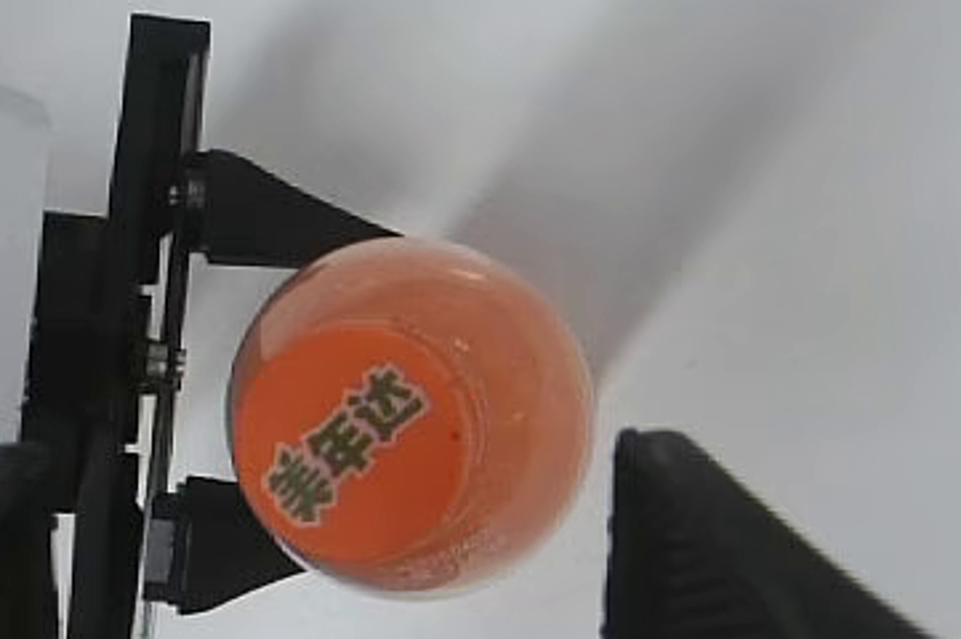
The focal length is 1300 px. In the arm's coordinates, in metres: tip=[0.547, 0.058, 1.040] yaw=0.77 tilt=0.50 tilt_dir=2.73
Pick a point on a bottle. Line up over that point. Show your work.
Bottle: pixel (408, 387)
Where the gripper would land: (395, 482)
Gap right in the image ≈ 0.001 m
Gap up in the image ≈ 0.011 m
Image right, in the arm's axes = (cos(yaw), sin(yaw)) = (cos(0.77), sin(0.77)) = (0.718, 0.696)
Image up, in the arm's axes = (-sin(yaw), cos(yaw)) = (-0.696, 0.718)
Move = gap right × image right + gap up × image up = 0.001 × (0.718, 0.696) + 0.011 × (-0.696, 0.718) = (-0.007, 0.009) m
New position = tip + move = (0.547, 0.058) + (-0.007, 0.009) = (0.540, 0.067) m
Distance to move = √((-0.007)² + 0.009²) = 0.011 m
Lined up before moving (within 0.02 m)? 0.011 < 0.02, so yes
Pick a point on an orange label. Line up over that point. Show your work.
Orange label: pixel (355, 419)
Where the gripper would land: (395, 482)
Gap right in the image ≈ -0.005 m
Gap up in the image ≈ 0.008 m
Image right, in the arm's axes = (cos(yaw), sin(yaw)) = (cos(0.77), sin(0.77)) = (0.718, 0.696)
Image up, in the arm's axes = (-sin(yaw), cos(yaw)) = (-0.696, 0.718)
Move = gap right × image right + gap up × image up = -0.005 × (0.718, 0.696) + 0.008 × (-0.696, 0.718) = (-0.009, 0.002) m
New position = tip + move = (0.547, 0.058) + (-0.009, 0.002) = (0.538, 0.060) m
Distance to move = √((-0.009)² + 0.002²) = 0.009 m
Lined up before moving (within 0.02 m)? 0.009 < 0.02, so yes
